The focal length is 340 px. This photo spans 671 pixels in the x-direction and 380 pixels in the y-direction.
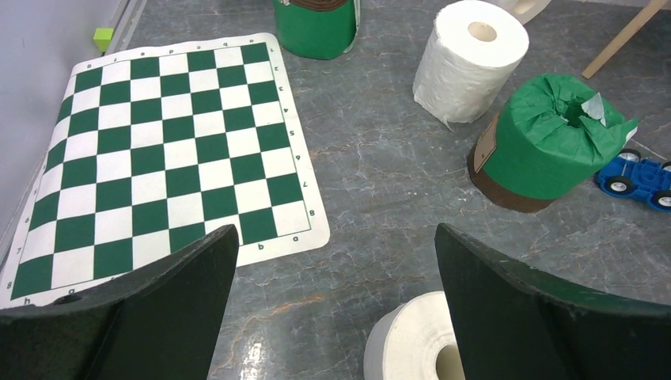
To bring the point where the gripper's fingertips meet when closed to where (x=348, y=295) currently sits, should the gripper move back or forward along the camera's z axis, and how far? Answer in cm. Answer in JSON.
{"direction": "forward", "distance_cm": 20.3}

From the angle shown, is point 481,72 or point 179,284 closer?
point 179,284

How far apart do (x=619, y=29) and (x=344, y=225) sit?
606 millimetres

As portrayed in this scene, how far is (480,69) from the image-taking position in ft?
1.238

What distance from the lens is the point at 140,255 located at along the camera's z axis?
0.351 metres

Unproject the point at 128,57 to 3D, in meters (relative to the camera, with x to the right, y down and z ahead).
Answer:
(-0.291, -0.184, 0.465)

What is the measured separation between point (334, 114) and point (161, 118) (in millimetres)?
218

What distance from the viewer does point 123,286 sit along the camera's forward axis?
83 mm

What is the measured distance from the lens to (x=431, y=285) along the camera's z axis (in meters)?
0.364

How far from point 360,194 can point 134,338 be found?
33.8 cm

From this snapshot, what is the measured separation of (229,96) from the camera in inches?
17.67

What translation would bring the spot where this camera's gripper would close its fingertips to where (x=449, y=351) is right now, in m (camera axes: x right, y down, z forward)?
(0.081, 0.098, 0.100)

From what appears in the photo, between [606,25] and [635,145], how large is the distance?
0.834ft

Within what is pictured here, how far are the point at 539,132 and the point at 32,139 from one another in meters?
0.574

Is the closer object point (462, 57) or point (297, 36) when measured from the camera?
point (462, 57)

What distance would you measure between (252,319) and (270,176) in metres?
0.158

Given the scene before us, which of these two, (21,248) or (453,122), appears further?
(453,122)

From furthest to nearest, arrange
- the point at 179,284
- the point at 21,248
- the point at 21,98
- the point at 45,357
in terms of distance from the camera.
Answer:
the point at 21,98 → the point at 21,248 → the point at 179,284 → the point at 45,357

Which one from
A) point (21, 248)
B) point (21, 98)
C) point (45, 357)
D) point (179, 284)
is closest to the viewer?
point (45, 357)

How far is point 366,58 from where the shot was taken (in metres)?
0.503

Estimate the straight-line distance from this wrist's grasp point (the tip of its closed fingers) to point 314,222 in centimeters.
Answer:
23.6

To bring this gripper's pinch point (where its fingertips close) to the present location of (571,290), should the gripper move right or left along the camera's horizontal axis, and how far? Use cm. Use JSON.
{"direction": "right", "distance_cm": 5.6}

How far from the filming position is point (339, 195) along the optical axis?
40.2 cm

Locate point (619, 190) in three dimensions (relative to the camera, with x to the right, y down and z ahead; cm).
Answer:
(34.3, -0.2, 41.9)

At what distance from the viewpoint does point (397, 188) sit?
41.2 centimetres

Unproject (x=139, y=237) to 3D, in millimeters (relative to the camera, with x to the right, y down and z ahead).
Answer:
(-212, 48, 359)

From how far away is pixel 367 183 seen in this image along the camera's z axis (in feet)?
1.350
